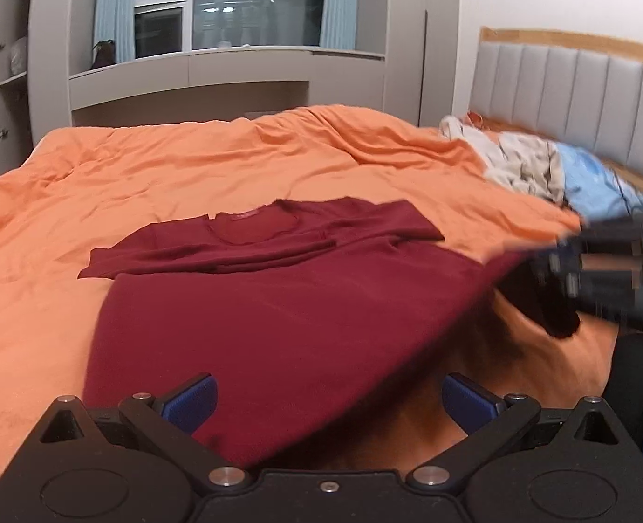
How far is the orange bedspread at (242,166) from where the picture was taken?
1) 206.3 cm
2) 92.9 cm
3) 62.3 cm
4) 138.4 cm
2)
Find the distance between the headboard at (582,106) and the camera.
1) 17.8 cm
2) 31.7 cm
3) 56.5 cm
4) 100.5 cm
4)
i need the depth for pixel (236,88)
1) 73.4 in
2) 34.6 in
1)
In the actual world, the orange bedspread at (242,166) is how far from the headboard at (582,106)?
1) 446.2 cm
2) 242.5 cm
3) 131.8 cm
3)
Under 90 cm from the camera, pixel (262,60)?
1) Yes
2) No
2)
